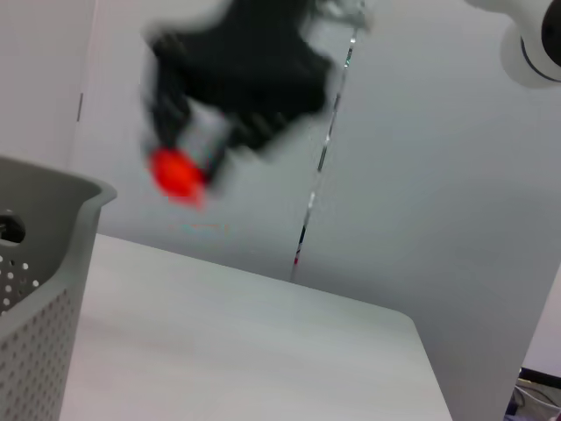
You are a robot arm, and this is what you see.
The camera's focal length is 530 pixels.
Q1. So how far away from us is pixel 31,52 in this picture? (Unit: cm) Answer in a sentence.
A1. Pixel 31,52 has a depth from the camera of 82.1 centimeters.

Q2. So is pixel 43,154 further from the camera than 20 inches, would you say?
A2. Yes.

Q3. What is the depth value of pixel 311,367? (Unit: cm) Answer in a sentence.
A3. The camera sees pixel 311,367 at a depth of 59.7 centimeters.

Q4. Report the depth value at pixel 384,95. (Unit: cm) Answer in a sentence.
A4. Pixel 384,95 is at a depth of 82.1 centimeters.

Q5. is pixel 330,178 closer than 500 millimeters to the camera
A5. No.

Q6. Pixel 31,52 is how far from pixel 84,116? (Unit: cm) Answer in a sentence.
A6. The straight-line distance between pixel 84,116 and pixel 31,52 is 11.8 centimeters.

